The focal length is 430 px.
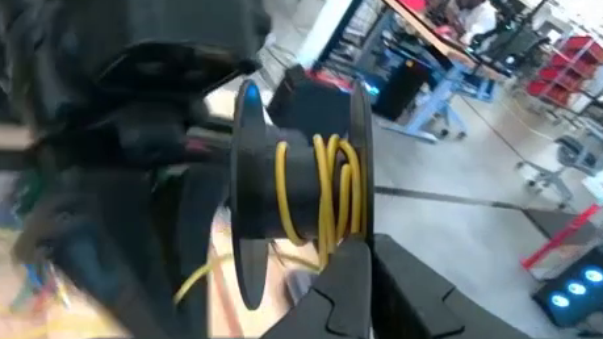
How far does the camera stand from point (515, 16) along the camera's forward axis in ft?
9.816

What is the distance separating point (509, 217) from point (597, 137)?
1.583 meters

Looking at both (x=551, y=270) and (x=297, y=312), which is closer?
(x=297, y=312)

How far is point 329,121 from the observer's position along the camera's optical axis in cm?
229.9

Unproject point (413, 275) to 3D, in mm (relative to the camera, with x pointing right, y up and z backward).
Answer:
(21, -20, -77)

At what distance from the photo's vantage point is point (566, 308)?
2.286m

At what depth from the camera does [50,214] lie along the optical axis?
0.147 m

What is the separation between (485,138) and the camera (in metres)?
4.425

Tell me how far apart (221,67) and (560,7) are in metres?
5.062

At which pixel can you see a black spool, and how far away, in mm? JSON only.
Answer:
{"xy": [252, 192], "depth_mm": 125}

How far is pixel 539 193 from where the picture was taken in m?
3.945

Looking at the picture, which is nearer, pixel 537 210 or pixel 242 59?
pixel 242 59

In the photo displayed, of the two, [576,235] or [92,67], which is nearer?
[92,67]

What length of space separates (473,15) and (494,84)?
56.8 cm

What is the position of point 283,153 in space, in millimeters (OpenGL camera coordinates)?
(-5, 5, -126)

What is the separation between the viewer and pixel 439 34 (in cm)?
299.6

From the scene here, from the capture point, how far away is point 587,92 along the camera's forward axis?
414.5 cm

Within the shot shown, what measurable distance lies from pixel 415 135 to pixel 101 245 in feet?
11.430
